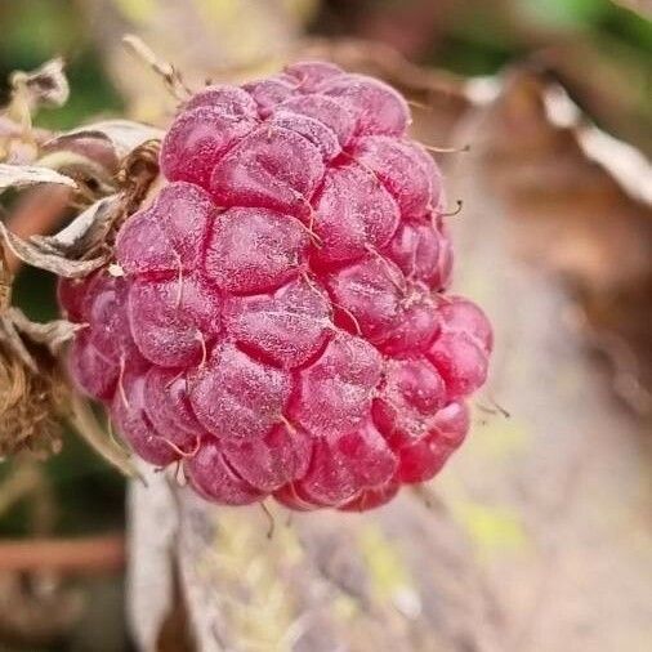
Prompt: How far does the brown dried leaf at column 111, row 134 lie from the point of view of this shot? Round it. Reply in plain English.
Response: I'd estimate 8 cm.

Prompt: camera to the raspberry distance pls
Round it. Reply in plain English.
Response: The depth is 8 cm.

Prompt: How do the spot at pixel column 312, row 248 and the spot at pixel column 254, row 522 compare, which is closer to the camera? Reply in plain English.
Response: the spot at pixel column 312, row 248

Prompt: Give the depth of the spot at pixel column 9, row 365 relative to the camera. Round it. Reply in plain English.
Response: That's 8 cm.

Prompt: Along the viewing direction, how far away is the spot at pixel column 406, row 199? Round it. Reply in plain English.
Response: 8 cm or so.

